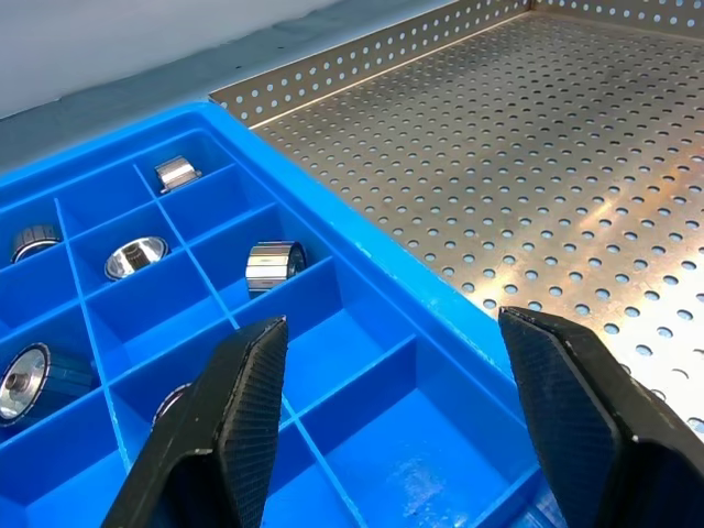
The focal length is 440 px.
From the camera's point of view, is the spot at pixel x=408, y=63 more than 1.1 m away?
No.

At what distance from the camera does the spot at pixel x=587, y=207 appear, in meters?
The camera is 0.257 m from the spot at pixel x=587, y=207.

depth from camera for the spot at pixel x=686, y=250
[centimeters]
Its depth is about 22.4 cm.

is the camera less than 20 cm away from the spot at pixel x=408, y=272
Yes.

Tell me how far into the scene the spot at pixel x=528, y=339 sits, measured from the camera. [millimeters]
About 90 mm from the camera.

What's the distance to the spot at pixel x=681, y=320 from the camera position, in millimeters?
197 mm from the camera.

